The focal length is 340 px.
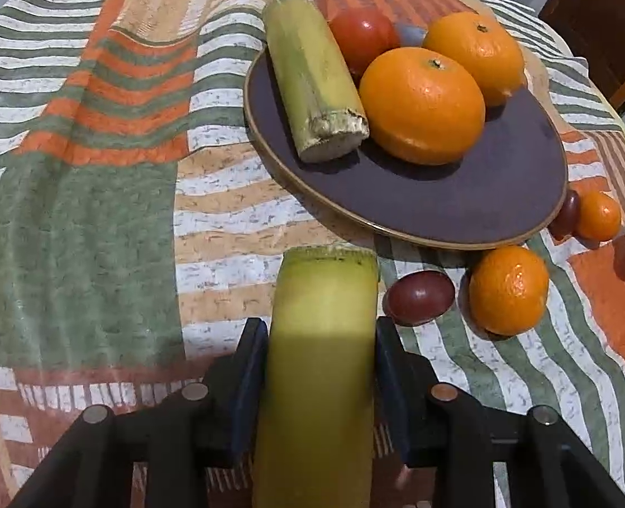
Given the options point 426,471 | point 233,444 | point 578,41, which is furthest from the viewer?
point 578,41

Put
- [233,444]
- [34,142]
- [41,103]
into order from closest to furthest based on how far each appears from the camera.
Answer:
[233,444]
[34,142]
[41,103]

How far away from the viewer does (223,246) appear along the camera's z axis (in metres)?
0.136

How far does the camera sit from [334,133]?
127mm

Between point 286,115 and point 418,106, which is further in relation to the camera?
point 286,115

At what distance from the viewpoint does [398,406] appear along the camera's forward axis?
0.076 metres

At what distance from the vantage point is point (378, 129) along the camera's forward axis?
144 millimetres

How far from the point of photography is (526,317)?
11.4 cm

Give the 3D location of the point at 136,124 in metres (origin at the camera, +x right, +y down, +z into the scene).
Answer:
(-0.101, -0.072, 0.167)

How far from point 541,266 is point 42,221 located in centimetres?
21.7

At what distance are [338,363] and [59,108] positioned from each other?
18.6 cm

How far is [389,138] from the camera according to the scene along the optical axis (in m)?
0.144

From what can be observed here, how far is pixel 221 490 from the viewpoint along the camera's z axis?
98 mm

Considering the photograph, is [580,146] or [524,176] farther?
[580,146]

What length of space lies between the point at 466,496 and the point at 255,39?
9.14 inches

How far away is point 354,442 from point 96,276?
0.375 feet

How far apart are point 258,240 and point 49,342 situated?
0.100 metres

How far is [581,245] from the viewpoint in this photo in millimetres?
158

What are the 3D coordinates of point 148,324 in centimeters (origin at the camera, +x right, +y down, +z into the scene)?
(-6.3, 2.7, 11.9)

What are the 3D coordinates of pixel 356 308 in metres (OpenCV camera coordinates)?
(0.013, 0.017, 0.104)

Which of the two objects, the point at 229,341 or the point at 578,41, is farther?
the point at 578,41

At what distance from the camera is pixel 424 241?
12.8cm

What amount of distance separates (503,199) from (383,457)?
5.32 inches
